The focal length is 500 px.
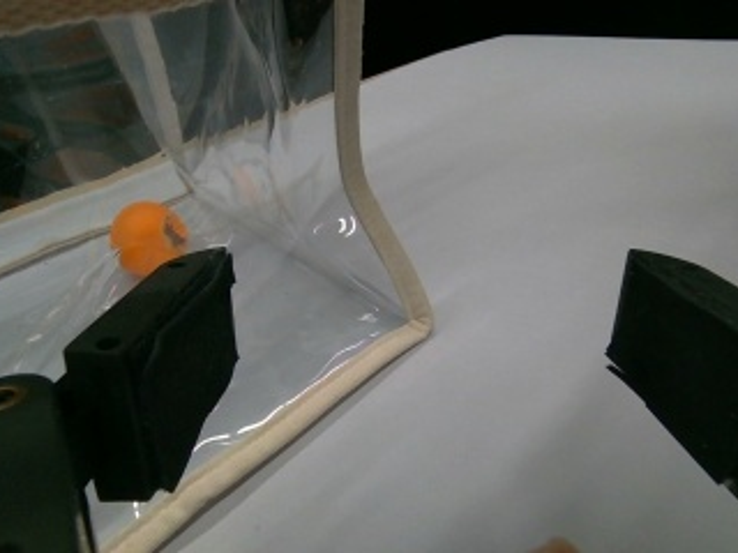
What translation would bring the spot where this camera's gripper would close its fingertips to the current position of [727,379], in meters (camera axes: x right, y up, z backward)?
(0.039, -0.008, 0.041)

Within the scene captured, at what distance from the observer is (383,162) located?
0.374 m

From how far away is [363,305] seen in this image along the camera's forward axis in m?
0.235

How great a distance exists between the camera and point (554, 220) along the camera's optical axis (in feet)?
0.890

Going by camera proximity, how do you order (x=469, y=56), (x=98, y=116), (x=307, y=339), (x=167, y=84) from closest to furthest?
(x=307, y=339) < (x=167, y=84) < (x=98, y=116) < (x=469, y=56)

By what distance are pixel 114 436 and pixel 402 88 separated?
0.514 meters

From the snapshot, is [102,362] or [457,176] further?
[457,176]

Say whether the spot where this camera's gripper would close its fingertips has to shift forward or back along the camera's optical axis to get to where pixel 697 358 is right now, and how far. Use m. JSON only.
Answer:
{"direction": "back", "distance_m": 0.036}

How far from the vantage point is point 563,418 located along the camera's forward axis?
0.167m

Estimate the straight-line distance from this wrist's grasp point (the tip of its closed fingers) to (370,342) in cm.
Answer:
10.4

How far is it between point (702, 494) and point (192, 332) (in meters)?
0.146

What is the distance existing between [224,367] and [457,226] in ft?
0.669

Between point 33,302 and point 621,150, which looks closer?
point 33,302

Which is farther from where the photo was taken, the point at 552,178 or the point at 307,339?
the point at 552,178

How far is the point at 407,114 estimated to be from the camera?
45.7 centimetres

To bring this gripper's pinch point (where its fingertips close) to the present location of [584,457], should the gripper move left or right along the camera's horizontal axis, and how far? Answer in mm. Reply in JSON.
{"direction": "right", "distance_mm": 53}

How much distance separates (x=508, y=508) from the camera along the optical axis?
0.475ft

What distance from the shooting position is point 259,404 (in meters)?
0.195

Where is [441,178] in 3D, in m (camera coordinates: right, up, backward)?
(0.049, 0.066, -0.337)

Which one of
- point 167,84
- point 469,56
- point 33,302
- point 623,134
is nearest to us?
point 33,302

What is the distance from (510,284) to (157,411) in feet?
0.604

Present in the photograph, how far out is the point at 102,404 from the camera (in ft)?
0.232

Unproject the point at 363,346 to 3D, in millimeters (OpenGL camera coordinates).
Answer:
(-2, -30, -213)

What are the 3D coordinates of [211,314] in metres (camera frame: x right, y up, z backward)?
(-0.028, -0.007, -0.091)

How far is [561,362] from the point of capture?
0.187 metres

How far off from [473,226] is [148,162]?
302 mm

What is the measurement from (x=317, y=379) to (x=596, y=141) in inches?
10.73
